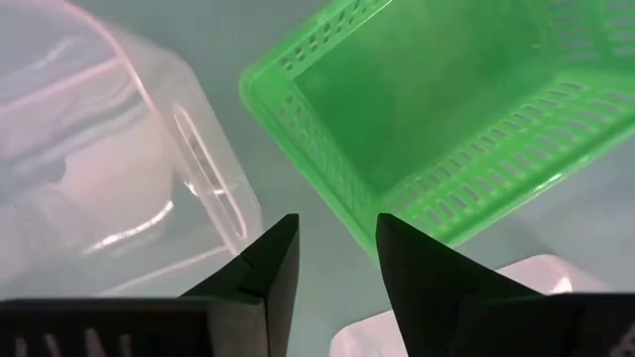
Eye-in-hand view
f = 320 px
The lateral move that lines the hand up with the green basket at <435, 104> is 2.2 inches right.
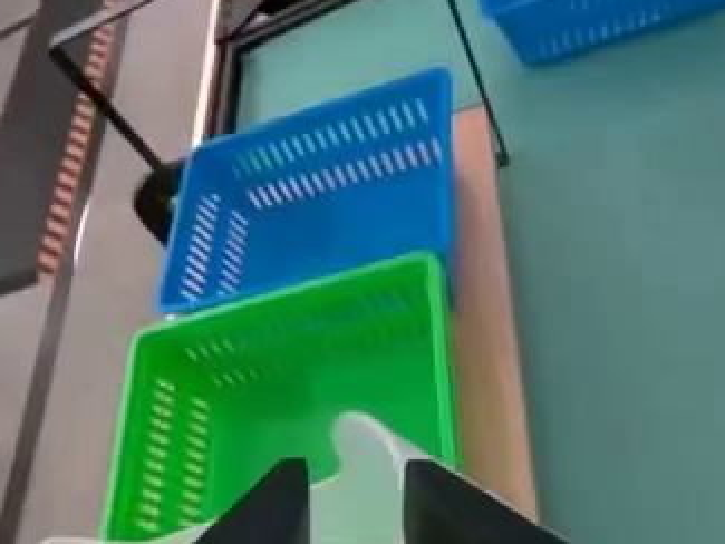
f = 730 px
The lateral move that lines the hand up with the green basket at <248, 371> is 1.3 inches left.
